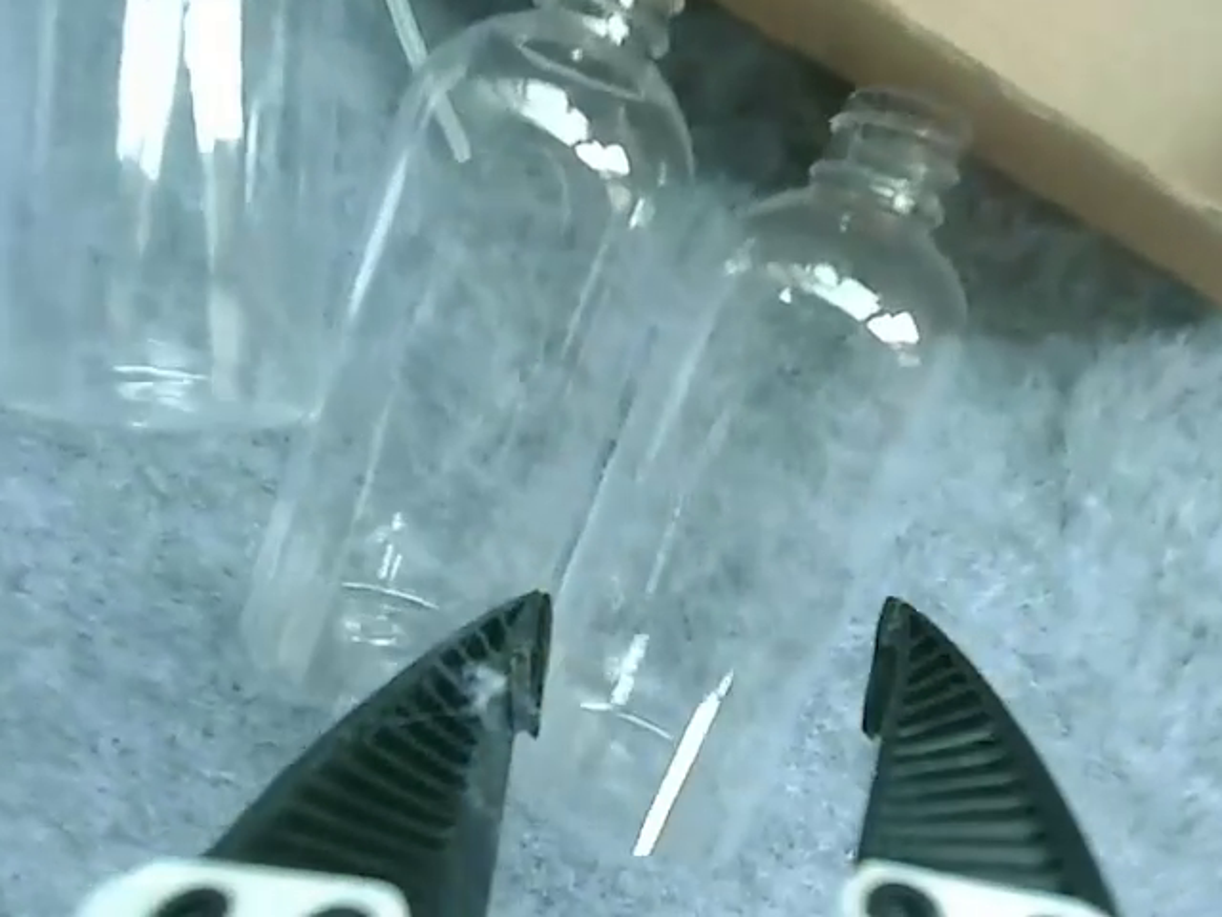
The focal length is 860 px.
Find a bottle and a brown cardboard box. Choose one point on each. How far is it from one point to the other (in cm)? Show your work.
Bottle: pixel (722, 553), depth ≈ 15.1 cm
Brown cardboard box: pixel (1093, 96), depth ≈ 13.3 cm
Gap in the image plane ≈ 9.1 cm
Depth gap = 15.1 - 13.3 = 1.8 cm
Straight-line distance = √(gap in the image plane² + depth gap²) = √(9.1² + 1.8²) = 9.3 cm
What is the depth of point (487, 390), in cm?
14.6
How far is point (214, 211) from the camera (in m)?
0.141
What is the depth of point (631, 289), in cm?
14.2
